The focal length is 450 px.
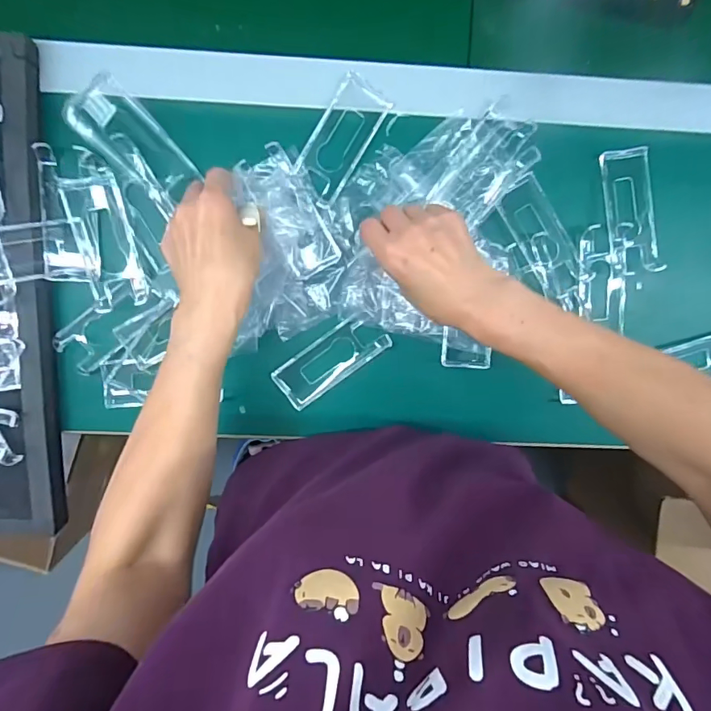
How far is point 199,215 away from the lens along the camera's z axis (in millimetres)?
319

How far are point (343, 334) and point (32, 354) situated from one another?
0.886ft

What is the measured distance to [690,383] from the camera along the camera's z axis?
0.261 metres

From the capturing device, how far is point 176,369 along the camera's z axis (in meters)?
0.303

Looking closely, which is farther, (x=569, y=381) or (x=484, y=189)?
(x=484, y=189)

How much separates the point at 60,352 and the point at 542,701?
0.436 m

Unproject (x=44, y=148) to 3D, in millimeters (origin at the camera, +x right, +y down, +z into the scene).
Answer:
(-256, -170, 371)

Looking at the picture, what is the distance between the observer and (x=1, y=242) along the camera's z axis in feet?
1.217

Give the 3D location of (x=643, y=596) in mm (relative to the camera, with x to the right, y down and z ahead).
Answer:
(118, 98, 184)

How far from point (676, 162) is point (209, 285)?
0.432 meters

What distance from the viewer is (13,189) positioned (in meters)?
0.364

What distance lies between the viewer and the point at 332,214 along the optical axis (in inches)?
15.84

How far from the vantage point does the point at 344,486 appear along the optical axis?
0.257 m

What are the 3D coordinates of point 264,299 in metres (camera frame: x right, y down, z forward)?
(-0.079, -0.048, 0.390)

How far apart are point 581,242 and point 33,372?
1.655ft

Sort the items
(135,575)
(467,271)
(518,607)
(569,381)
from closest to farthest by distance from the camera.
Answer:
1. (518,607)
2. (135,575)
3. (569,381)
4. (467,271)

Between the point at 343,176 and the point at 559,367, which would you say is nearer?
the point at 559,367

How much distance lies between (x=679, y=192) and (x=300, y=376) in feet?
1.300

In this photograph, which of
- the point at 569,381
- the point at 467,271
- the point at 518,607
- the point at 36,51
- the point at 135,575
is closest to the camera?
the point at 518,607

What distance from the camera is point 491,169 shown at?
37.9 centimetres

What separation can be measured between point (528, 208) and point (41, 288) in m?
0.434

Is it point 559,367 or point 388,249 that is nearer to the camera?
point 559,367

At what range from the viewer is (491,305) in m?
0.312
